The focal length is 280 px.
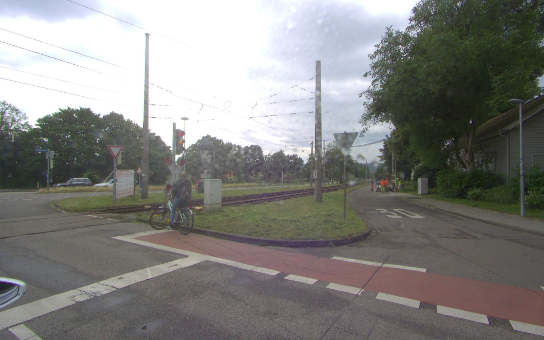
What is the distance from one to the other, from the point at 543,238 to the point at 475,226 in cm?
185

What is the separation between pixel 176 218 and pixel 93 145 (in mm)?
52100

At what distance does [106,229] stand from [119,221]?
1665 mm

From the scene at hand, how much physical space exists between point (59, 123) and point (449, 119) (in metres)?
56.3

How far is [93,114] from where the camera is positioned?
2025 inches

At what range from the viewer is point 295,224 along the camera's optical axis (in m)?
8.43

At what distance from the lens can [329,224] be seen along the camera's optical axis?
8.37m

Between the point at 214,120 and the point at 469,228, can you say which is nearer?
the point at 469,228

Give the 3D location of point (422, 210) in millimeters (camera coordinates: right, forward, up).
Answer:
(8124, 15061, -1819)

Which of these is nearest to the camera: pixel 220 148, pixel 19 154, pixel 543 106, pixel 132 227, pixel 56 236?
pixel 56 236

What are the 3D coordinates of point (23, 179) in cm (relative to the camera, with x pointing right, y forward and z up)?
(-4292, 4794, -76)

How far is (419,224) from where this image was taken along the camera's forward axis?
403 inches

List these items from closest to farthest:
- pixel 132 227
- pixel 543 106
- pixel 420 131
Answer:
pixel 132 227, pixel 543 106, pixel 420 131

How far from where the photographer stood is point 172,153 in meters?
62.1

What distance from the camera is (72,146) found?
45495mm

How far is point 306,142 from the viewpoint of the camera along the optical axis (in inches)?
1256

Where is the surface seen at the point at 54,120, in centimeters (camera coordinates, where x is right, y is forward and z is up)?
(-3652, 4659, 884)

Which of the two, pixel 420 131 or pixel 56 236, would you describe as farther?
pixel 420 131

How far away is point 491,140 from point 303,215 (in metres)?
19.1

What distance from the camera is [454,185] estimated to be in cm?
1971

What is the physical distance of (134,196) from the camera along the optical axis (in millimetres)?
17848

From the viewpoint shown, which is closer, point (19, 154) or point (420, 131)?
point (420, 131)

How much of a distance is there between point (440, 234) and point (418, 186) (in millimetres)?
21750
